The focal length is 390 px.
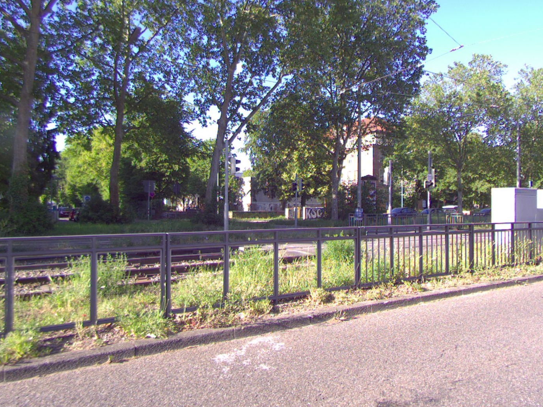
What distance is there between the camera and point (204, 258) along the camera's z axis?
29.5 feet

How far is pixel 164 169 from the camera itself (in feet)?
134

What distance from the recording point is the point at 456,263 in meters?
6.96

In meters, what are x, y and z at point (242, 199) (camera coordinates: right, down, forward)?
(-5.63, -0.81, 73.09)

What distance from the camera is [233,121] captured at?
24.2 metres

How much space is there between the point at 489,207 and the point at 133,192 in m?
42.2

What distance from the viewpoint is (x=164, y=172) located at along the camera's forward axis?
43037 mm

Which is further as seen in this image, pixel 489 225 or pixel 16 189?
pixel 16 189

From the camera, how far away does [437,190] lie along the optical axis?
223 feet

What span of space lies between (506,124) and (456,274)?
170 ft

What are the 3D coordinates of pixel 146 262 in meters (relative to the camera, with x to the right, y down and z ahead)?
(-3.19, 1.44, 9.77)

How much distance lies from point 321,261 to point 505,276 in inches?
129

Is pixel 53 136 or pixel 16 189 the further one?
pixel 53 136

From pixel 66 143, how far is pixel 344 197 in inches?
2185

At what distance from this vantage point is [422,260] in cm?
680

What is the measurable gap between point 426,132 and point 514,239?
3346 cm

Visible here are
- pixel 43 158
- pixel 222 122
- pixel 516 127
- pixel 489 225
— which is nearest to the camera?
pixel 489 225

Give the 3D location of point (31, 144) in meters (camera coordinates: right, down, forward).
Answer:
(-26.09, -6.14, 41.51)

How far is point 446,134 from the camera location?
41914mm

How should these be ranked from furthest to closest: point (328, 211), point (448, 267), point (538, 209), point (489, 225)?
1. point (328, 211)
2. point (538, 209)
3. point (489, 225)
4. point (448, 267)

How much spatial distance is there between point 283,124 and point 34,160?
30.0 meters

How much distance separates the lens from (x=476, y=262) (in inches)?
287

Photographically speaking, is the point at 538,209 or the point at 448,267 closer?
the point at 448,267
